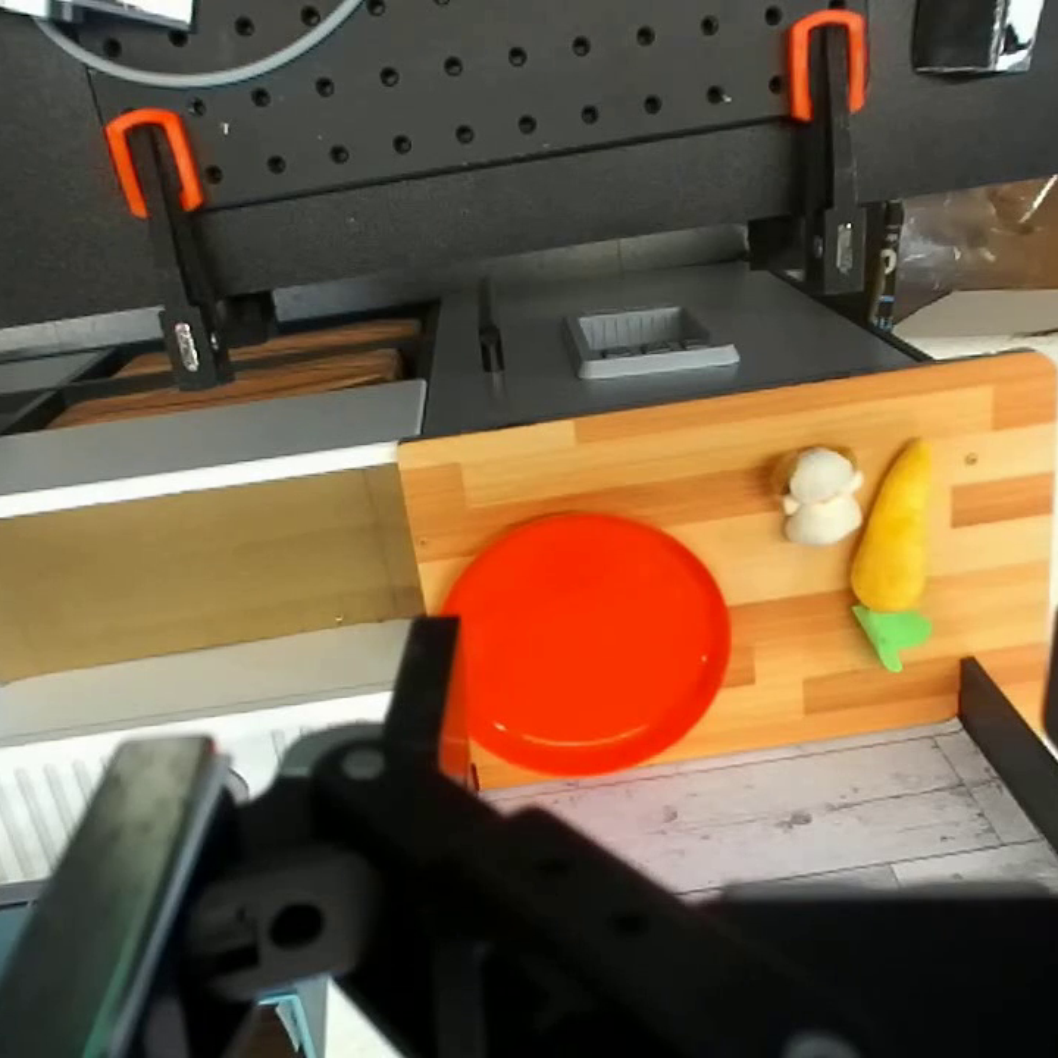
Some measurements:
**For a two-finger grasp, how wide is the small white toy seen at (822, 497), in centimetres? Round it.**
4 cm

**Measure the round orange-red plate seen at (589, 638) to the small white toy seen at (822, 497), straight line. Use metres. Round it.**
0.17 m

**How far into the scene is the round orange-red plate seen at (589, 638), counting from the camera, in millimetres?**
691 mm

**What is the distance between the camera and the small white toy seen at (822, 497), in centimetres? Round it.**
63 cm

